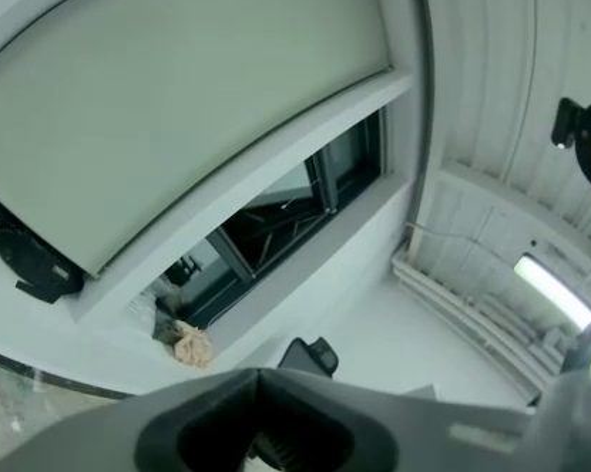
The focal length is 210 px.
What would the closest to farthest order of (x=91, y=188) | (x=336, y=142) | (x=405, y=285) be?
1. (x=91, y=188)
2. (x=336, y=142)
3. (x=405, y=285)

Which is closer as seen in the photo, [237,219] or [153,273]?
[153,273]

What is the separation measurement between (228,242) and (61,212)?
2.571ft

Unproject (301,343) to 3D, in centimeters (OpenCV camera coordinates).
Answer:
(6.2, 75.9, 142.0)

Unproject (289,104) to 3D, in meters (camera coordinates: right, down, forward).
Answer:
(-0.006, -0.537, 0.826)

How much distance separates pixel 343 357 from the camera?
2.225 m

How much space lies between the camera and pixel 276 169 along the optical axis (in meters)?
0.765

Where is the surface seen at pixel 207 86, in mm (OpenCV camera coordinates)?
(-252, -485, 576)

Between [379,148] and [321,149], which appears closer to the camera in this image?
[321,149]

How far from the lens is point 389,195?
1622mm

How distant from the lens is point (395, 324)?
2.364 metres

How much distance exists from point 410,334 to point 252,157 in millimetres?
2539

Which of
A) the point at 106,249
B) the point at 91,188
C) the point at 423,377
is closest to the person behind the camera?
the point at 91,188

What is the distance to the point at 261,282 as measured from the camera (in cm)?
136.1

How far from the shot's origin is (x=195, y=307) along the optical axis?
4.260 feet

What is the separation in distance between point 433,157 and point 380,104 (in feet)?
2.500

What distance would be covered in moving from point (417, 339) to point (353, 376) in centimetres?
84.7

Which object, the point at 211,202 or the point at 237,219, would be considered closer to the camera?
the point at 211,202

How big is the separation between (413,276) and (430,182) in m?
1.109

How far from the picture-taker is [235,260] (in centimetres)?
120.3

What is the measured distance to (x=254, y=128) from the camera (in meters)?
0.768

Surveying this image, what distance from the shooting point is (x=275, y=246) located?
148.6 centimetres

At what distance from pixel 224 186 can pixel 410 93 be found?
4.375 ft
